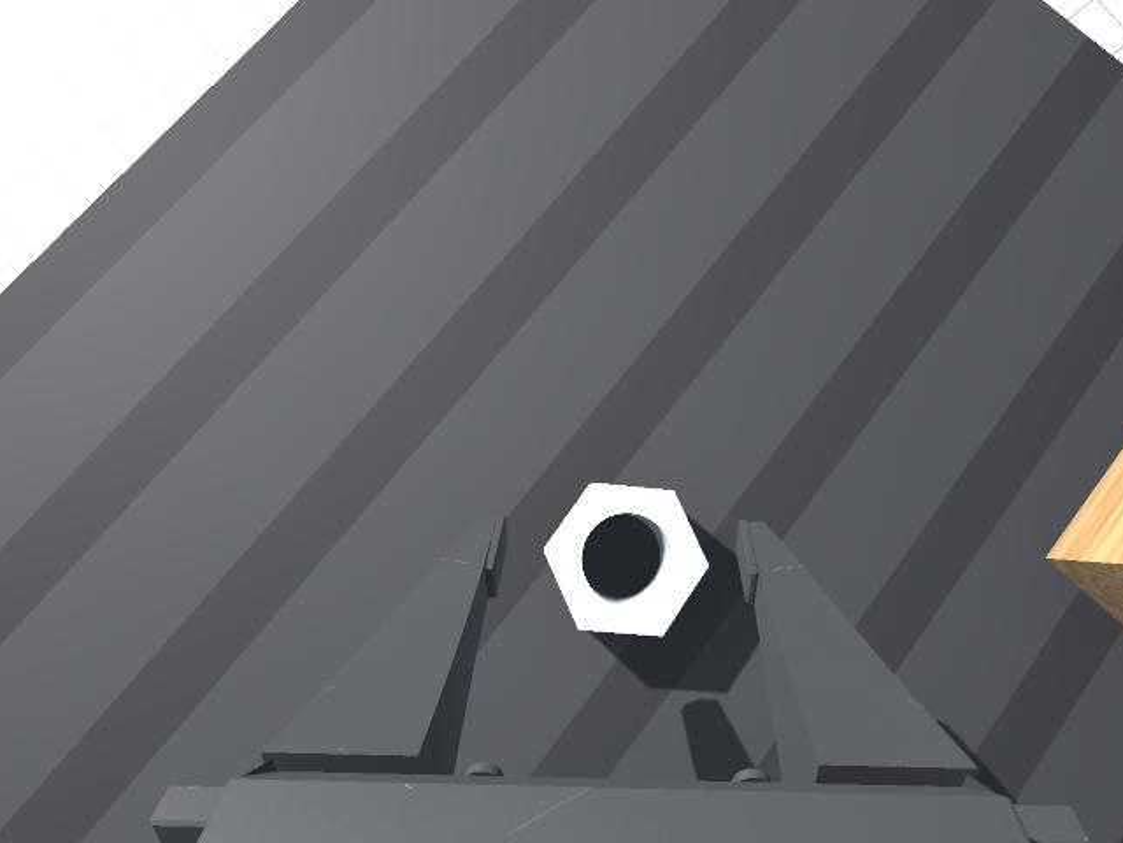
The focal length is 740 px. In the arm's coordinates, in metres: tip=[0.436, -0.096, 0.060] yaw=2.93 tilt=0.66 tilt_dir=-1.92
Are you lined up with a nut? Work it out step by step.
Nut: pixel (667, 578)
Spot straight below the gripper: (602, 528)
Offset right in the picture ~ 0.017 m
Offset up in the picture ~ -0.013 m
Picture right, in the arm's axes = (cos(yaw), sin(yaw)) = (cos(2.93), sin(2.93)) = (-0.978, 0.210)
Picture up, in the arm's axes = (-sin(yaw), cos(yaw)) = (-0.210, -0.978)
Move = offset right * picture right + offset up * picture up = 0.017 * (-0.978, 0.210) + (-0.013) * (-0.210, -0.978) = (-0.014, 0.016) m
Goal = tip + move = (0.436, -0.096) + (-0.014, 0.016) = (0.422, -0.080) m
Length of the move = sqrt((-0.014)**2 + 0.016**2) = 0.021 m
Lined up (within 0.02 m)? 0.021 >= 0.02, so no
